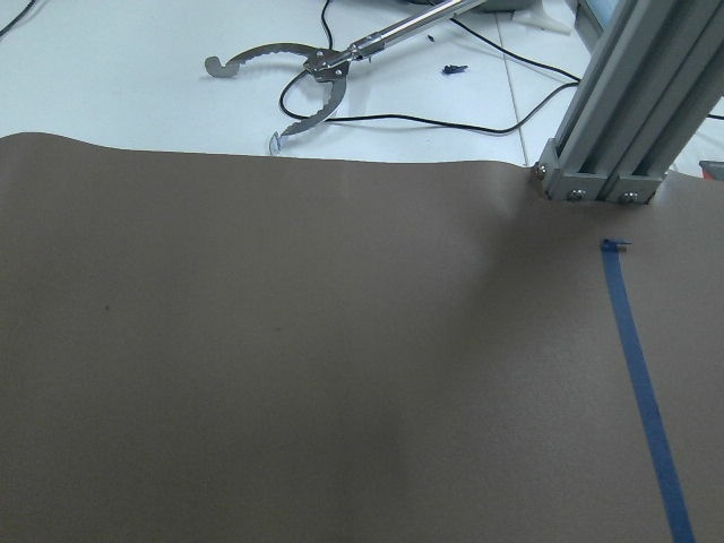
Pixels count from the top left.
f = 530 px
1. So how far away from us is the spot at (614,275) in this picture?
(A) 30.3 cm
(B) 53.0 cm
A
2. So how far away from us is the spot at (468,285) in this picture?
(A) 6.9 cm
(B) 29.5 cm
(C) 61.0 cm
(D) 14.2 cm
B
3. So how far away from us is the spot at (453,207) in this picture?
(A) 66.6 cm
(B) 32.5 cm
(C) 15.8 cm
B
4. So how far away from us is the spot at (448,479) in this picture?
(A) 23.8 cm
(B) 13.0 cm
A
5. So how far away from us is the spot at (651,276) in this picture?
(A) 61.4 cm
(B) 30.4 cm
B
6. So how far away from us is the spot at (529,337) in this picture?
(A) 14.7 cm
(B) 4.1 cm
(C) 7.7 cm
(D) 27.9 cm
D
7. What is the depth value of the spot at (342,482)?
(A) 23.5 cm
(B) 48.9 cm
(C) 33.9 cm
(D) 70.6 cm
A
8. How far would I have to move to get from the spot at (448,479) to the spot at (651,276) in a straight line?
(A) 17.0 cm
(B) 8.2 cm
A
